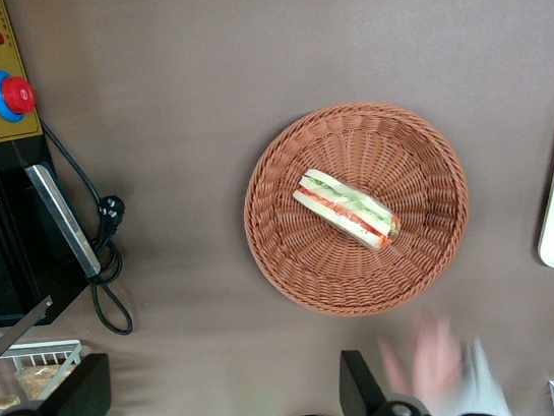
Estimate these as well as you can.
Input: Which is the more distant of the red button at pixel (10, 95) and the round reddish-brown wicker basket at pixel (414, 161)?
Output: the round reddish-brown wicker basket
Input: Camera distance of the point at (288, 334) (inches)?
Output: 24.9 inches
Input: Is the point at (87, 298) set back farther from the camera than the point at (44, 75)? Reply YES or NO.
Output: YES
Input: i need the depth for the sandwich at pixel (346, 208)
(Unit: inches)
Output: 19.0 inches
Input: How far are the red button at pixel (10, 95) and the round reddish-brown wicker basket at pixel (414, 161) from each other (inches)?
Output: 20.0 inches
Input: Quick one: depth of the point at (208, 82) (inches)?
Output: 20.7 inches
